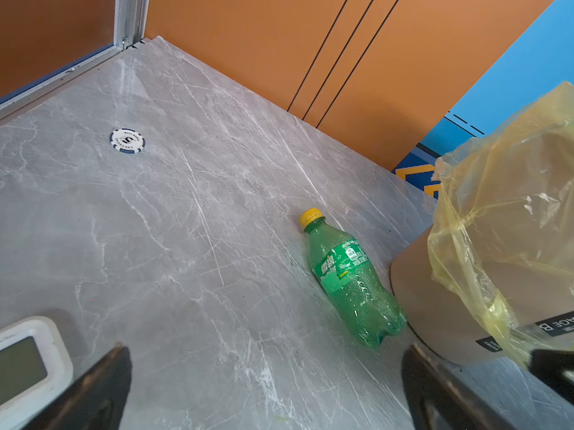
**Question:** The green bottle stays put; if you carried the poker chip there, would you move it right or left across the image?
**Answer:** right

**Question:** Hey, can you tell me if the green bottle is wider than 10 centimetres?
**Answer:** nope

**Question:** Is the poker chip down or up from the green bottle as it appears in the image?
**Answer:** up

